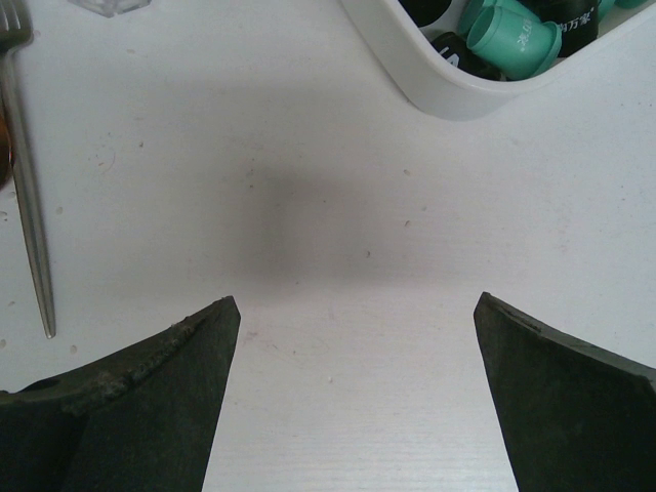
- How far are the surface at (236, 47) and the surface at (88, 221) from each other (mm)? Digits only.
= 138
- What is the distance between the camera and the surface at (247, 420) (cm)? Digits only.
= 22.7
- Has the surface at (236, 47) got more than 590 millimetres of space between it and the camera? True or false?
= False.
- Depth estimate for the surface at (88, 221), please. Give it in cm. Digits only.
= 23.0
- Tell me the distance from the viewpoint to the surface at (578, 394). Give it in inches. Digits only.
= 3.3
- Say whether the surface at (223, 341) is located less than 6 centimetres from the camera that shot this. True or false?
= False.
